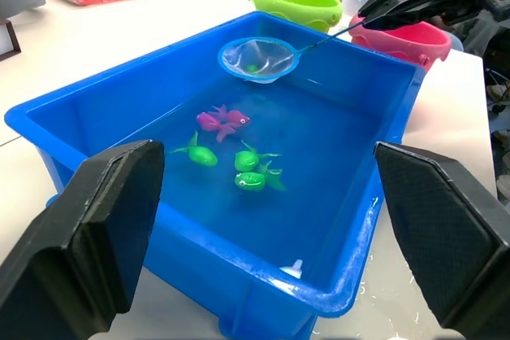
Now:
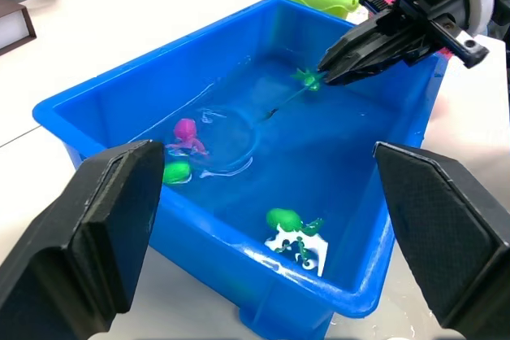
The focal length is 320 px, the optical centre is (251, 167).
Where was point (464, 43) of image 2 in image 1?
moved
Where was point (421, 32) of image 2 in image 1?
moved
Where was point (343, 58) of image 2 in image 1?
moved
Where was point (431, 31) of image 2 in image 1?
moved
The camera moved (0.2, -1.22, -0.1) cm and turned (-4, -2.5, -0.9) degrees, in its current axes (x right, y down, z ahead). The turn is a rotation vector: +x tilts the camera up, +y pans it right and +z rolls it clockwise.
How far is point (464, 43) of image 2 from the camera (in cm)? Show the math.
Same point in image 1: it moved, so can't triangulate
Depth ≈ 19.5 cm
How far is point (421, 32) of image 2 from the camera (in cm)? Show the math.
Same point in image 1: it moved, so can't triangulate
Depth ≈ 21.6 cm
